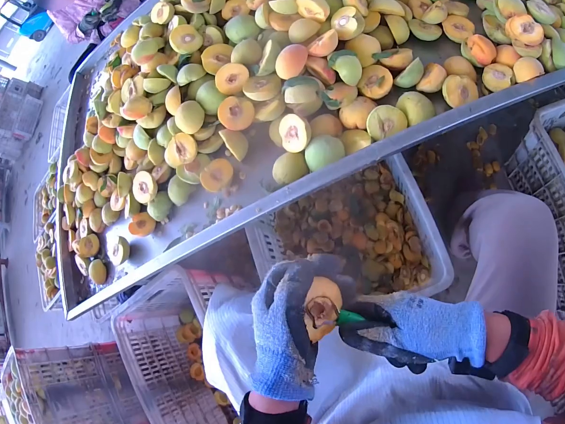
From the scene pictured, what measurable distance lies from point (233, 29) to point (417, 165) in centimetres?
60.6

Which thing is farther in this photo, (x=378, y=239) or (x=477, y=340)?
(x=378, y=239)

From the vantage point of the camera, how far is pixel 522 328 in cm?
17.3

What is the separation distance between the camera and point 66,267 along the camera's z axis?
67.7 cm

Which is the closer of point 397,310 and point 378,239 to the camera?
point 397,310

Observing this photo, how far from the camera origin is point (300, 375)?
22.7 cm

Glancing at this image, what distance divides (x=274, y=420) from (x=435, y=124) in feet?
1.334

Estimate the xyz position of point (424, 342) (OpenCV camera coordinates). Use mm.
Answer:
(119, 106, 204)

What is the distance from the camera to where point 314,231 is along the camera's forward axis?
2.254 ft

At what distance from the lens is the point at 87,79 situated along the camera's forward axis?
975 mm

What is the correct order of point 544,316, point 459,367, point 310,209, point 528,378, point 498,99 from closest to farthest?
point 528,378 → point 544,316 → point 459,367 → point 498,99 → point 310,209

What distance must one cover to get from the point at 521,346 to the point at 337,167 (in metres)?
0.311

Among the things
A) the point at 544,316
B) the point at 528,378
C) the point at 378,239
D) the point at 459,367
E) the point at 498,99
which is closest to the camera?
the point at 528,378

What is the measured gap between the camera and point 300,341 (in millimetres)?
230

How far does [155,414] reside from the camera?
0.617 metres

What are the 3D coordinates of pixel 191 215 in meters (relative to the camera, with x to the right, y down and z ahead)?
(-0.174, 0.005, 0.538)

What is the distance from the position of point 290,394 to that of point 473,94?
0.473 m

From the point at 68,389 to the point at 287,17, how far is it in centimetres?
109.2

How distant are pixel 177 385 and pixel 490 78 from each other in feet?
3.613

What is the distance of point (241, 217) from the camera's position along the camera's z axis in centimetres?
43.7

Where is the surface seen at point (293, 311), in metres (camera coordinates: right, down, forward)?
(0.009, 0.082, 0.230)

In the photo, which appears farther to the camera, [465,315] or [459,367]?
[459,367]

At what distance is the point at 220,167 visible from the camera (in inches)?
19.78
